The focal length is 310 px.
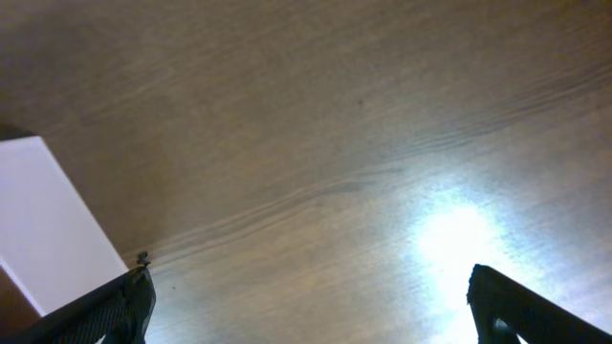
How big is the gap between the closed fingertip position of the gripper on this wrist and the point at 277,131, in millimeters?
234

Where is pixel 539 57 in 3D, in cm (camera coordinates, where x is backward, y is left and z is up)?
(-31.1, -24.0, 11.5)

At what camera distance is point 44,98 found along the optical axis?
29.6 cm

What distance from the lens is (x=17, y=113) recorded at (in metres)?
0.298

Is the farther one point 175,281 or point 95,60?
point 175,281

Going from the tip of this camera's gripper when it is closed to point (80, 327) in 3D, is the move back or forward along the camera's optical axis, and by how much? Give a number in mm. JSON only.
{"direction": "back", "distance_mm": 29}

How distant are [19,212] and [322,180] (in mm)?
265

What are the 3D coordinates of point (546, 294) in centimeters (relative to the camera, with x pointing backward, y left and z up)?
(-38.2, -30.3, -15.4)

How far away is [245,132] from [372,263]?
0.675 ft

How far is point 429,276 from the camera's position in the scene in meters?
0.366

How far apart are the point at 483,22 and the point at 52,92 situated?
42.3cm

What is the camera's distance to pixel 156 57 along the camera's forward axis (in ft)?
0.960

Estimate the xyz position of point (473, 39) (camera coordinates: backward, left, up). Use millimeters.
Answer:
(-304, -169, 130)

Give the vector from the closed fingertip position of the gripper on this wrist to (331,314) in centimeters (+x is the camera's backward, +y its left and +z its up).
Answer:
(-27.7, -3.4, -13.8)

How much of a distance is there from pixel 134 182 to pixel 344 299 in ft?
0.883

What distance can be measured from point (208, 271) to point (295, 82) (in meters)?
0.227

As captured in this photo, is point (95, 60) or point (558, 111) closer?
point (95, 60)

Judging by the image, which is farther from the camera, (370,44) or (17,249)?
(370,44)

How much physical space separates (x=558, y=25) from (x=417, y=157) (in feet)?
0.614

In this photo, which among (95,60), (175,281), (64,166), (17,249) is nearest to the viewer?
(17,249)

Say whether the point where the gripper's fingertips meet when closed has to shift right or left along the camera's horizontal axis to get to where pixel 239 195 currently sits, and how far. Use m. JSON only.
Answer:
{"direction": "left", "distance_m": 0.067}

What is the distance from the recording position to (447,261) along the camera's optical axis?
36.3cm

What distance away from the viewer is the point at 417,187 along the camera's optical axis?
338 millimetres

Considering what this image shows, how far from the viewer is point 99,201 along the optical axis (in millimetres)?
322

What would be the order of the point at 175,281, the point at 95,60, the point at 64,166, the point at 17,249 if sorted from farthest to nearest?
the point at 175,281
the point at 64,166
the point at 95,60
the point at 17,249

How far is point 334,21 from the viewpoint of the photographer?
0.294m

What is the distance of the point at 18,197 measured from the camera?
25.5cm
